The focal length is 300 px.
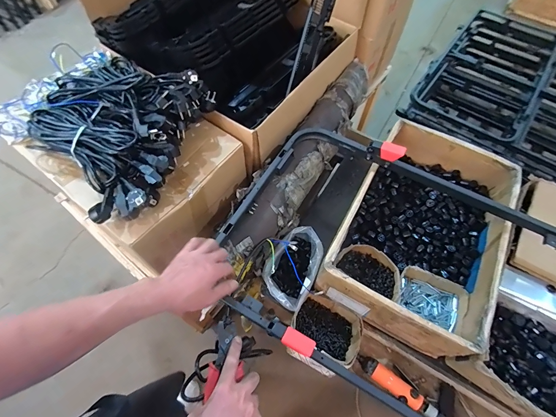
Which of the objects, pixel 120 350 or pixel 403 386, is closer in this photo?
pixel 403 386

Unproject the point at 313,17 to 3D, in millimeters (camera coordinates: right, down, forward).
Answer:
(90, -484, 754)

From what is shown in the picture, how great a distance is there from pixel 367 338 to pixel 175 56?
86.6 centimetres

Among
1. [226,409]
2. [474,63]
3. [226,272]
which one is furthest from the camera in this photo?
[474,63]

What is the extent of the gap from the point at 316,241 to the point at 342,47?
0.570 metres

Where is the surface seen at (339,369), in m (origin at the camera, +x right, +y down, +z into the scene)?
(0.104, 0.274, 0.508)

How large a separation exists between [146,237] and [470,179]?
90.7 centimetres

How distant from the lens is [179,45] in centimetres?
74.3

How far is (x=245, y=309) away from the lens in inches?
21.67

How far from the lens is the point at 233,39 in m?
0.786

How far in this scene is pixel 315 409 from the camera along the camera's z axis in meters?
1.234

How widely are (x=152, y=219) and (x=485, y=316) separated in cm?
70.0

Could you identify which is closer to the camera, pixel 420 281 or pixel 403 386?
pixel 403 386

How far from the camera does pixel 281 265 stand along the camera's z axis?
0.789 meters

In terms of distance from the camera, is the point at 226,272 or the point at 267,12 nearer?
the point at 226,272

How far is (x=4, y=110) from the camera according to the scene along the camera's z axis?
730mm

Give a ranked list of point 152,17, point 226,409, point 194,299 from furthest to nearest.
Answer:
point 152,17 > point 194,299 > point 226,409

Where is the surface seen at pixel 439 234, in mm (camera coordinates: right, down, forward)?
(448, 71, 829)

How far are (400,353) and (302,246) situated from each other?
35.9 centimetres

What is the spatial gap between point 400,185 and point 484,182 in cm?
23.9

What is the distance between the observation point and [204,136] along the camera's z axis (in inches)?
28.79

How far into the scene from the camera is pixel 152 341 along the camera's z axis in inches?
52.47

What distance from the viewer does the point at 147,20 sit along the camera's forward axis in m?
0.767
